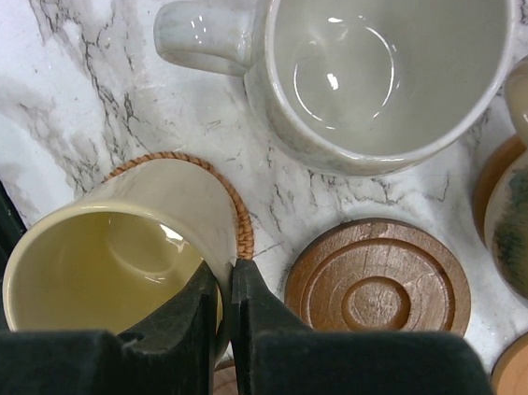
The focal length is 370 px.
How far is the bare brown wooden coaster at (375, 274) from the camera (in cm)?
21.1
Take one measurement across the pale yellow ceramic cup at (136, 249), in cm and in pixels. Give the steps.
True size ≈ 7.2 cm
Edge pixels: (23, 237), (235, 260)
Apparent size = √((235 - 23)² + (260 - 237)²) = 213 px
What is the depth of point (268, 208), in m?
0.22
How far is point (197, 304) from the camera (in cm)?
9.5
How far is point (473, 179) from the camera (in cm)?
20.8
